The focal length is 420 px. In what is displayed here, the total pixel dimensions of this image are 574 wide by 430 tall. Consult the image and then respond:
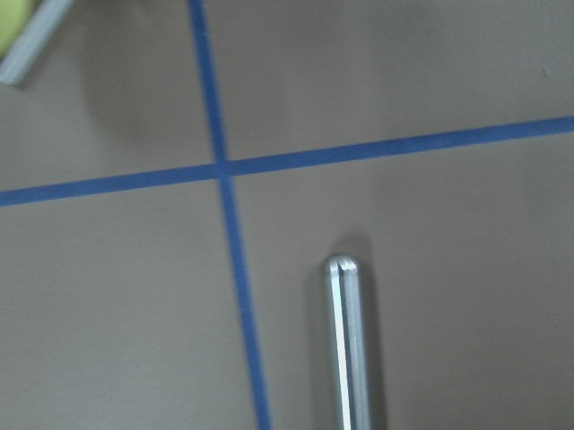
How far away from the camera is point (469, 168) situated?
10.22 inches

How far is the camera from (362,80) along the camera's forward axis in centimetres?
25.8

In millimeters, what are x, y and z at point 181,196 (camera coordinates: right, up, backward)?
(-69, 14, -271)

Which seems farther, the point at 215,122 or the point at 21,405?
the point at 21,405

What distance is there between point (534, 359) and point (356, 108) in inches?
7.78

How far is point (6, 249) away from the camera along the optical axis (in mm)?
280

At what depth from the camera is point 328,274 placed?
10.58 inches

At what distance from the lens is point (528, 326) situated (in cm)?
26.6

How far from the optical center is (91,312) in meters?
0.28

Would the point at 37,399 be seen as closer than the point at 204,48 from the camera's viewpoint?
No

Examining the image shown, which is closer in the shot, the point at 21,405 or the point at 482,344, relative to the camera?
the point at 482,344

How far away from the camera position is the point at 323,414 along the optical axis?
277mm

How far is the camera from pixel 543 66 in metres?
0.25

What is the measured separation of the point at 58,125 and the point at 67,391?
181 mm

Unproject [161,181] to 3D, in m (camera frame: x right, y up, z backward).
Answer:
(-0.081, 0.023, -0.270)

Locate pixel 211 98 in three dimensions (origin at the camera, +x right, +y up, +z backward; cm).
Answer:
(-4.8, 7.5, -26.4)

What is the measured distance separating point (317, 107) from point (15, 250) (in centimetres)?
22.1

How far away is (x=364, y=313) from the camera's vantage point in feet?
0.88

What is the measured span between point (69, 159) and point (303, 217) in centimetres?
15.7

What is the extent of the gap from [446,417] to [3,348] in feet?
0.99

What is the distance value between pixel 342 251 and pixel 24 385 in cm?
23.8
